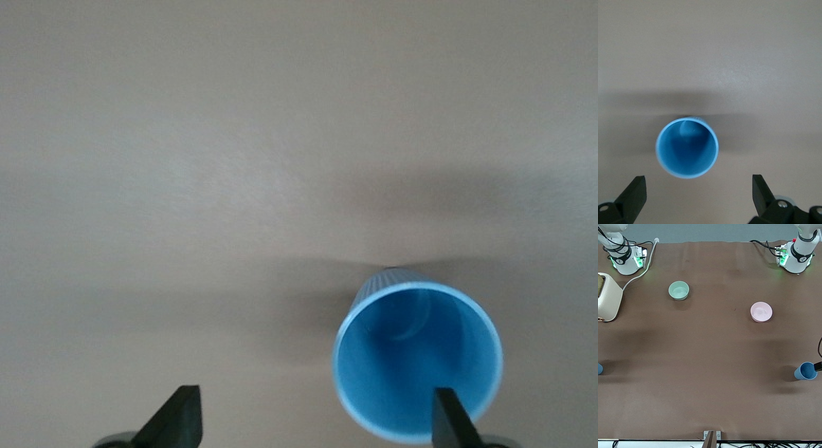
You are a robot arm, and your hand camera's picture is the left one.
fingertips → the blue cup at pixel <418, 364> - 0.108 metres
